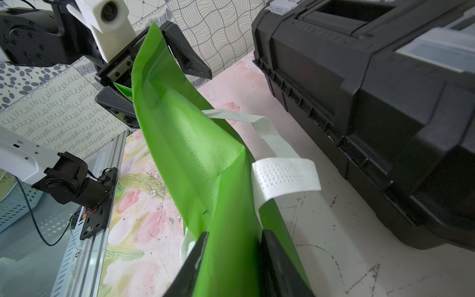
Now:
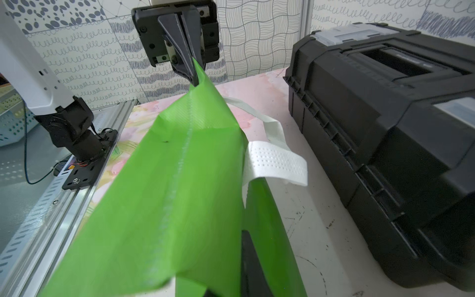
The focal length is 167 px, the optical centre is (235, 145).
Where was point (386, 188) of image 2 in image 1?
[370, 157]
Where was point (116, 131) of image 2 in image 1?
[116, 168]
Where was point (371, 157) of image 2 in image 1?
[347, 126]
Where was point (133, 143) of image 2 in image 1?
[132, 175]
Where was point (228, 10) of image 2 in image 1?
[183, 10]
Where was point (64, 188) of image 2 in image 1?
[81, 238]
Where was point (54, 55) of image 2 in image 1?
[38, 117]
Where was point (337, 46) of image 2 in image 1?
[291, 12]
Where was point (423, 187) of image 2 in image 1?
[403, 151]
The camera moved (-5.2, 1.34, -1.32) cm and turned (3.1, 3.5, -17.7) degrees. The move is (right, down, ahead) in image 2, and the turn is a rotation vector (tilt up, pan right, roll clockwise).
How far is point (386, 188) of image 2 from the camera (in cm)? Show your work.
Same point in image 1: (370, 157)
Lens distortion: small
Corrected for the turn = (370, 157) rotated by (-3.1, -3.5, 17.7) degrees = (345, 203)
Shift in x = 345 − 386 = -41 px
Pixels from centre = 345 − 235 = 110 px
Depth = (focal length × move right − pixels from centre × move ahead) ÷ shift = (167 × (-5.2) − 110 × (-1.32)) ÷ (-41) = (-868.4 − (-145.2)) ÷ (-41) = -723.2 ÷ (-41) = 17.6 cm
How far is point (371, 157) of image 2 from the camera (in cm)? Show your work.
Same point in image 1: (347, 126)
Lens distortion: small
Corrected for the turn = (347, 126) rotated by (-3.1, -3.5, 17.7) degrees = (332, 168)
Shift in x = 332 − 371 = -39 px
Pixels from centre = 332 − 235 = 97 px
Depth = (focal length × move right − pixels from centre × move ahead) ÷ shift = (167 × (-5.2) − 97 × (-1.32)) ÷ (-39) = (-868.4 − (-128.04)) ÷ (-39) = -740.36 ÷ (-39) = 19.0 cm
